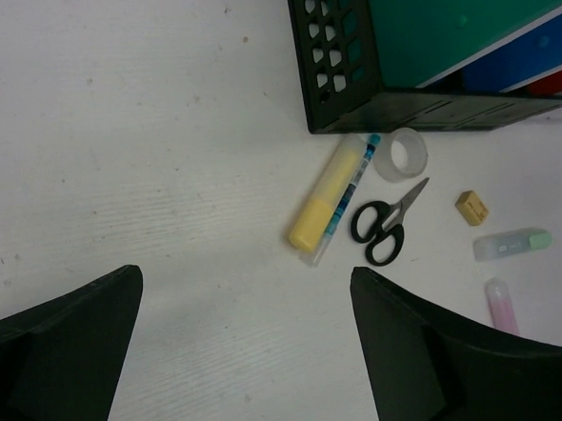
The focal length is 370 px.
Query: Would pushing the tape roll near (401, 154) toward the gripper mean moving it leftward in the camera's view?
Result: yes
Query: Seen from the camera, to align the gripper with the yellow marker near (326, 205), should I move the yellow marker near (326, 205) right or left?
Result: left
